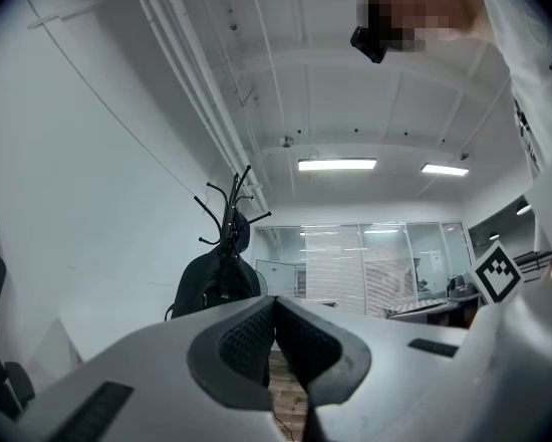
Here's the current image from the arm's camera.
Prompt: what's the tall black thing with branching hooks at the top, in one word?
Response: rack

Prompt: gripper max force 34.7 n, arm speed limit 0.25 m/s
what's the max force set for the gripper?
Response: 34.7 n

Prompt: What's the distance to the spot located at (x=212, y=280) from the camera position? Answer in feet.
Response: It's 1.5 feet away.

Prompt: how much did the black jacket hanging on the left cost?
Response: can't tell from the photo

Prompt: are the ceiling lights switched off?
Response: no, they're on

